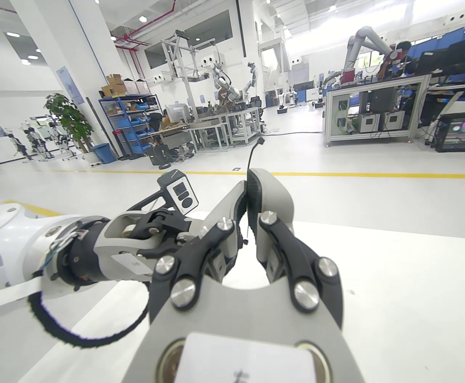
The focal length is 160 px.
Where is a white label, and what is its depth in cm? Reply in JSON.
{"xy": [210, 358], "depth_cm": 4.4}
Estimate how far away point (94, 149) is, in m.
4.26
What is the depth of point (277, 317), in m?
0.05
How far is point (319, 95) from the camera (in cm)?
555.3
